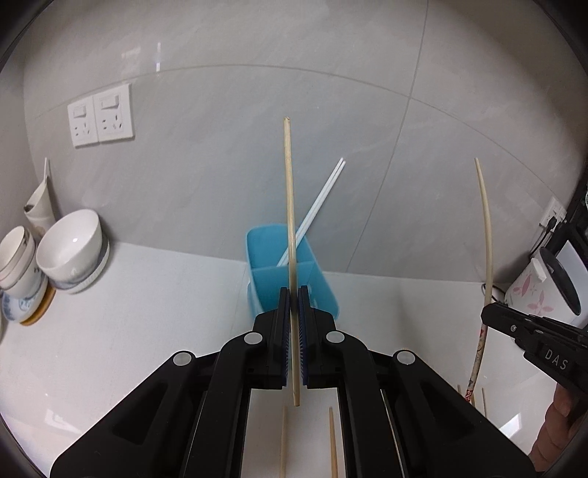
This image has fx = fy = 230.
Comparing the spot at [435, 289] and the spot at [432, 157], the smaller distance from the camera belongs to the spot at [432, 157].
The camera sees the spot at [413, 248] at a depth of 0.391 metres.
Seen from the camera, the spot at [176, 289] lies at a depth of 0.362 metres.
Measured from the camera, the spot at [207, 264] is 0.415 metres away.
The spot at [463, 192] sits 0.302 metres from the camera.
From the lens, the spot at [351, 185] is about 0.315 metres away.
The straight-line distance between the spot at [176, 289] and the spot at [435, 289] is 0.543 metres.
